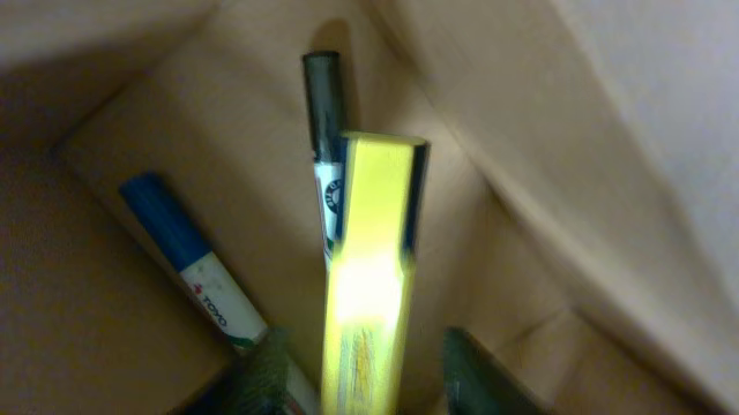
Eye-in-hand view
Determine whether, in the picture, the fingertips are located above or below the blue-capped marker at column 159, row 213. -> below
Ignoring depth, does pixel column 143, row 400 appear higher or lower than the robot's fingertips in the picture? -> lower
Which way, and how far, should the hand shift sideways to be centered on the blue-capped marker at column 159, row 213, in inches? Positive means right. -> -3.1
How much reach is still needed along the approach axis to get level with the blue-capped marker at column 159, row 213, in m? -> 0.055
